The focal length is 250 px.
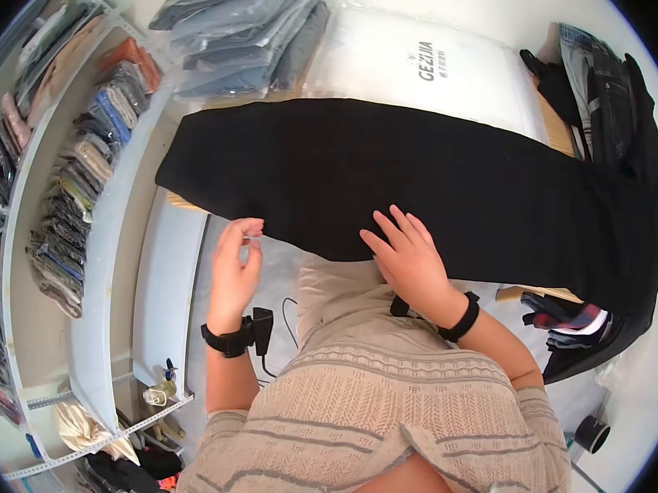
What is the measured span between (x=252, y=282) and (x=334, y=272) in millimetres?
280

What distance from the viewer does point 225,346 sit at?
0.29 metres

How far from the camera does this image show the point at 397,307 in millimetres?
425

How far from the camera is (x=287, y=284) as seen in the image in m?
1.14

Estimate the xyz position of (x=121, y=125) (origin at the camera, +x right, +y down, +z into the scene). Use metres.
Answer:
(-0.737, -0.448, 0.598)

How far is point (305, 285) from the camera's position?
1.909 ft

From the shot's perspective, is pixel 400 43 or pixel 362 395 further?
pixel 400 43

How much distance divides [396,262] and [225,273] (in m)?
0.21

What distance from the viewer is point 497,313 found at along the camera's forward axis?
0.99m

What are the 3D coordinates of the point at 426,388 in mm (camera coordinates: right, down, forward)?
(89, 127, 190)

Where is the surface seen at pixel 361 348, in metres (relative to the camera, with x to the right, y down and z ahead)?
(0.033, 0.101, 0.236)

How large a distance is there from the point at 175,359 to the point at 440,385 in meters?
1.28

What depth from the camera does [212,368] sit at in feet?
0.97

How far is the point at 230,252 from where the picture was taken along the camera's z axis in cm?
28.5

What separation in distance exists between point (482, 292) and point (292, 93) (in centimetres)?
103.2

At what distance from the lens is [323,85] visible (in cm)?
38.2

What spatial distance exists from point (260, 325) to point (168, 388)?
3.688 ft

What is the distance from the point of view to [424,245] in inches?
12.35

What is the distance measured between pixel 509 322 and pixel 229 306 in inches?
52.36
